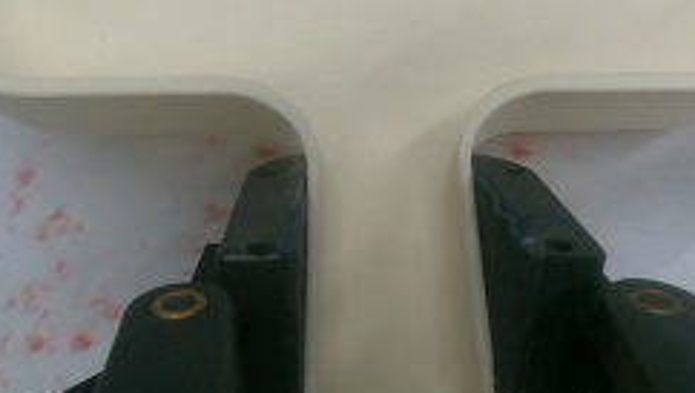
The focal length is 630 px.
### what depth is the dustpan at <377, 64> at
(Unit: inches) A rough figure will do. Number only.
4

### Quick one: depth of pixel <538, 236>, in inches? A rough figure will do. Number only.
3

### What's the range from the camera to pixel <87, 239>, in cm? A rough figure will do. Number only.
14

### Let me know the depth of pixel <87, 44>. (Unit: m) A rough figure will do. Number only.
0.11

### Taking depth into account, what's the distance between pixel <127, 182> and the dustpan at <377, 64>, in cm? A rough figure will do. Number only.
7

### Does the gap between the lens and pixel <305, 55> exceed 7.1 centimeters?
yes

